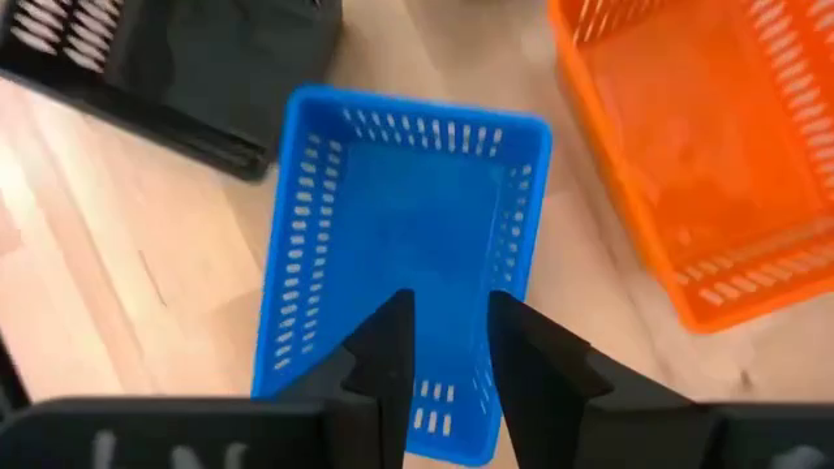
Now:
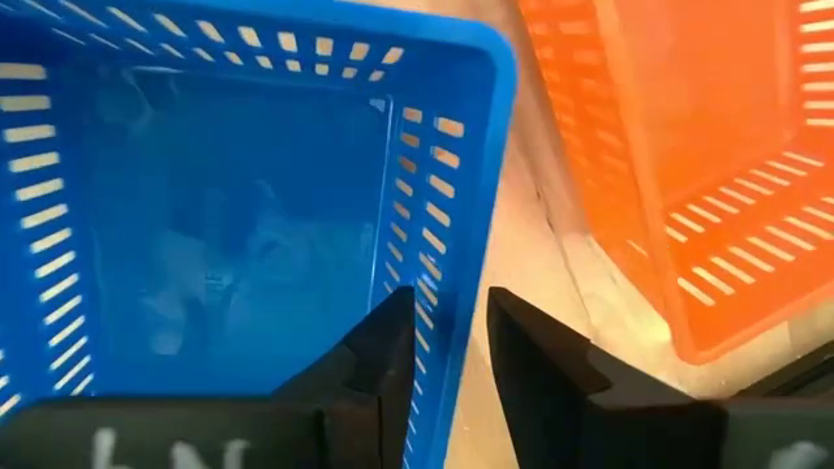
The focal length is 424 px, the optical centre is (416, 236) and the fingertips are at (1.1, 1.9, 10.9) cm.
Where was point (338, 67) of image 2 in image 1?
[473, 145]
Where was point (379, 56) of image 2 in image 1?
[492, 136]
